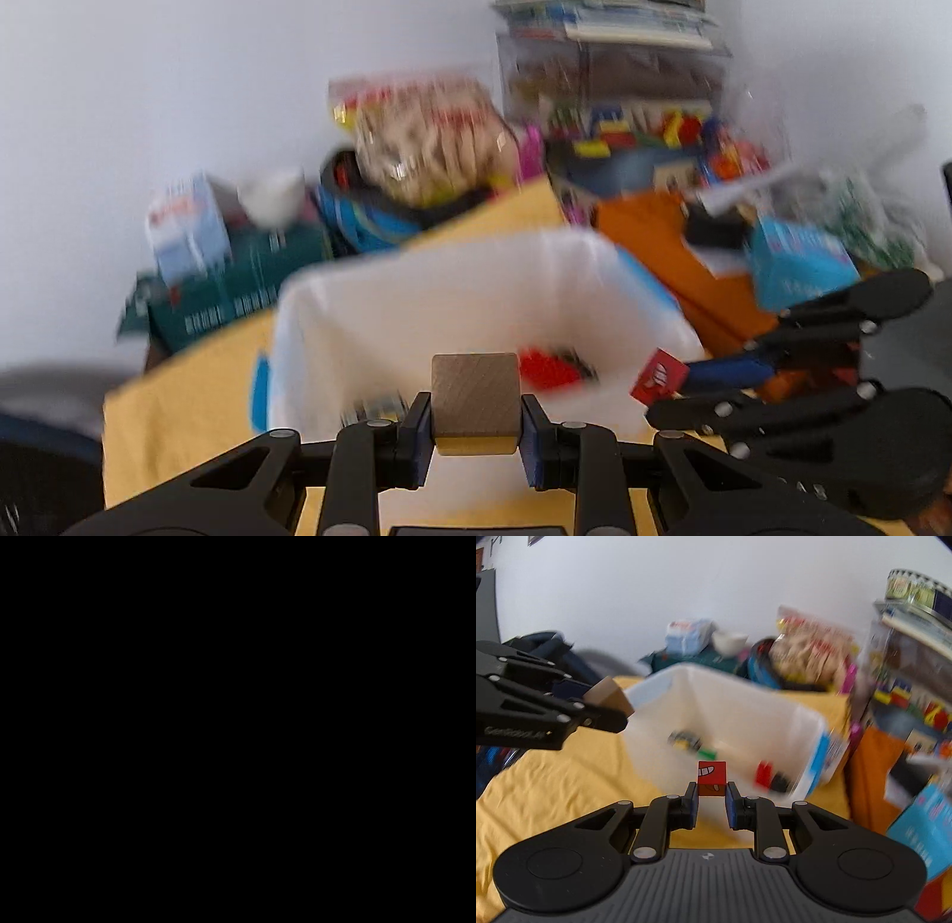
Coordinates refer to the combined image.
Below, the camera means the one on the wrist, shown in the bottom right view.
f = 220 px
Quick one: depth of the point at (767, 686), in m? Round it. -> 0.54 meters
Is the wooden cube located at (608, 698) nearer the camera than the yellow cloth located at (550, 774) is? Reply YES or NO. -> YES
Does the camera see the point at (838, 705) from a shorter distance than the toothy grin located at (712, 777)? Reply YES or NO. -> NO
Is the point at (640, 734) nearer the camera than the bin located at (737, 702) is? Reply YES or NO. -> YES
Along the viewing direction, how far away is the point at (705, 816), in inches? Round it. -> 12 inches
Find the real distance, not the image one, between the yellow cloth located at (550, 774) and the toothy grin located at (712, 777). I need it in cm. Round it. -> 35 centimeters
